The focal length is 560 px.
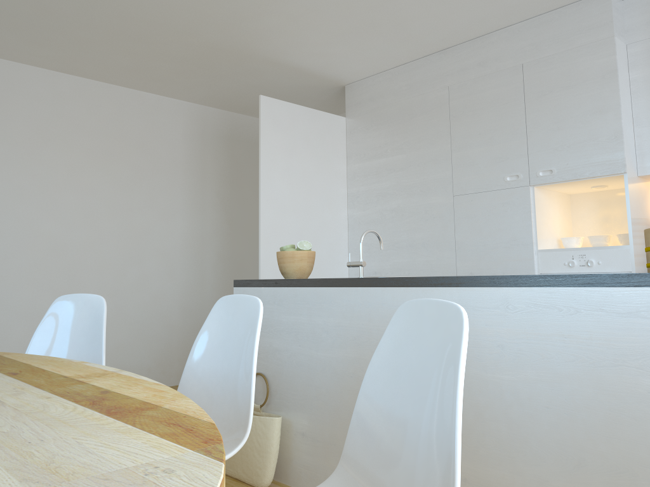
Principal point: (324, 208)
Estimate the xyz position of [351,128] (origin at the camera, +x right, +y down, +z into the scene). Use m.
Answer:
(0.24, -0.71, 5.03)

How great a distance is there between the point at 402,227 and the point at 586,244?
135 cm

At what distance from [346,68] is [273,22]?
3.37 feet

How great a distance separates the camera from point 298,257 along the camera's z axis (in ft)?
9.33

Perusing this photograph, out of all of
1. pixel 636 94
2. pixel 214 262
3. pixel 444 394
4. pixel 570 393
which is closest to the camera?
pixel 444 394

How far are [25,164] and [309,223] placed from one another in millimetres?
2303

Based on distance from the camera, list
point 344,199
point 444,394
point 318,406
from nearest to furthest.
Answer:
point 444,394
point 318,406
point 344,199

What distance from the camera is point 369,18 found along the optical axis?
12.5 ft

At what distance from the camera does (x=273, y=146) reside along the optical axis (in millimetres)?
4474

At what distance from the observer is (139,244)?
5043 millimetres

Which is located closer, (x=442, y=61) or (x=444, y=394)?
(x=444, y=394)

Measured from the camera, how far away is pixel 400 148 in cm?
459

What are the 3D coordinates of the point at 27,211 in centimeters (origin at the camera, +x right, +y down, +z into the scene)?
(-235, 3, 443)

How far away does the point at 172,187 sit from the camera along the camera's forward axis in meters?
5.32

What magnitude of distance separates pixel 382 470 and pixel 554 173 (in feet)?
9.60

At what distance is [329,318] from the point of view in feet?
8.16

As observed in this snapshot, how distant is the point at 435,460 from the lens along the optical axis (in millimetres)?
1023

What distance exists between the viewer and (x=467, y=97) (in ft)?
13.7

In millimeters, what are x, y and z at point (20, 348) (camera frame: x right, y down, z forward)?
(-2330, 1076, 4301)

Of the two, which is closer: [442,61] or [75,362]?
[75,362]

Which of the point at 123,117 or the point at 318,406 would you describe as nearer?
the point at 318,406

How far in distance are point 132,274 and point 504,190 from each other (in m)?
3.22

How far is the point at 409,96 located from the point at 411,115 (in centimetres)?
17
